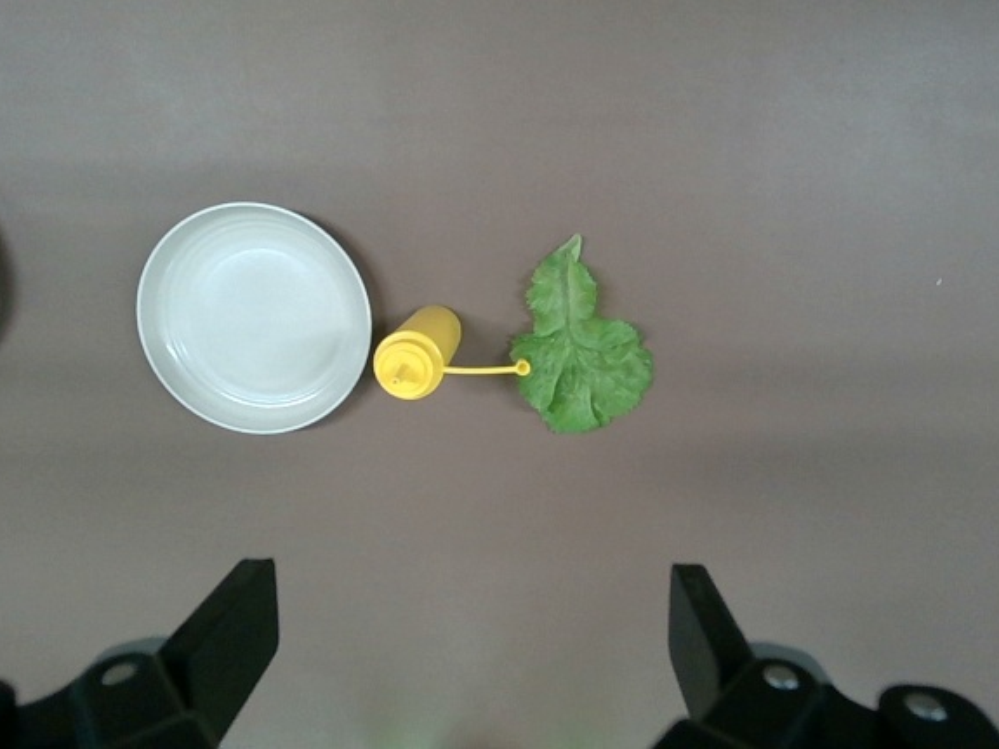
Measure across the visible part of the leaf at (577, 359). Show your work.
Actual size ≈ 13.8 cm
Edge pixels: (532, 284), (612, 416)
Size in the image = √((612 - 532)² + (416 - 284)²) = 154 px
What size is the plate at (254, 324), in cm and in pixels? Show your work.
Actual size ≈ 19.5 cm
Edge pixels: (138, 318), (369, 318)
Size in the image = 369 - 138 = 231 px
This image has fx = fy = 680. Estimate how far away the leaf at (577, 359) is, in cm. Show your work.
Distance = focal length · actual size / size in the image = 680 · 13.8 / 154 = 60.9 cm
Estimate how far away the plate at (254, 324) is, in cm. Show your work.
Distance = focal length · actual size / size in the image = 680 · 19.5 / 231 = 57.4 cm
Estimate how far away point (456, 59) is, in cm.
54.7
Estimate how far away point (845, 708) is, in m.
0.104
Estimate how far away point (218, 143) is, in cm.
56.0
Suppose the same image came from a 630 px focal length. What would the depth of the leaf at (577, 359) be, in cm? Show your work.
Distance = focal length · actual size / size in the image = 630 · 13.8 / 154 = 56.5 cm
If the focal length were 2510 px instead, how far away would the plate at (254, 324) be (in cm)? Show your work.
Distance = focal length · actual size / size in the image = 2510 · 19.5 / 231 = 211.9 cm
